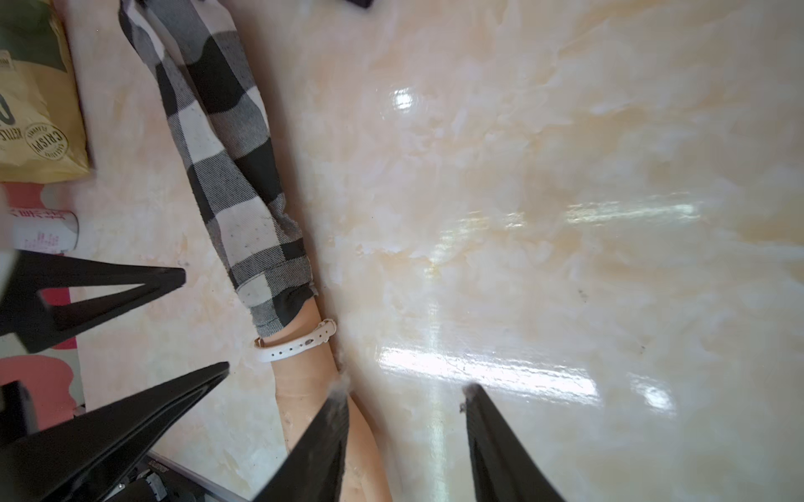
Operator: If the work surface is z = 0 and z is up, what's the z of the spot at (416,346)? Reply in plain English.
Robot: Its height is 0.0 cm.
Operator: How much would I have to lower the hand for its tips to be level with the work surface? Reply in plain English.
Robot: I'd estimate 10.2 cm.
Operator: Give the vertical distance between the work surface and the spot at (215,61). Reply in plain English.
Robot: It's 4.0 cm up.
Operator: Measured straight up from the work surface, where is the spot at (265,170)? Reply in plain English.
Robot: Its height is 2.3 cm.
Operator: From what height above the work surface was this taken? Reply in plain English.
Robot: It's 18.3 cm up.
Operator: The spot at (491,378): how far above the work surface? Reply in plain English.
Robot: Its height is 0.0 cm.
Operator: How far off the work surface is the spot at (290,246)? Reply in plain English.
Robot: Its height is 2.5 cm.
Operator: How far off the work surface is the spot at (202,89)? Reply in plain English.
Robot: Its height is 4.2 cm.
